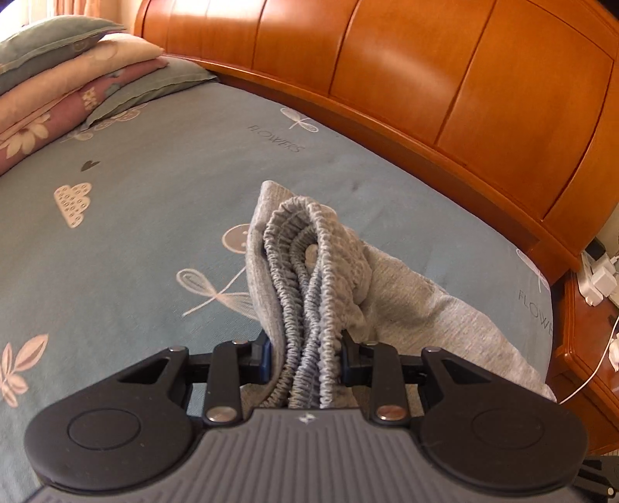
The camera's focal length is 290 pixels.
Question: How far is the spot at pixel [342, 236] from me, looking through this camera?
Answer: about 133 mm

Question: How far is the spot at pixel [367, 235] from me, looking through this camera?
Answer: about 404 mm

Question: How far is the spot at pixel [240, 351] from me, looking through this camera?
Answer: about 99 mm

Question: How far is the spot at pixel [284, 34] from me, looking through this camera?
Answer: about 530 mm

Question: How far is the spot at pixel [201, 305] from me, looking through this camera?
Answer: about 298 mm

Question: How far is the spot at pixel [182, 171] from me, looking through this camera?
Answer: about 431 mm

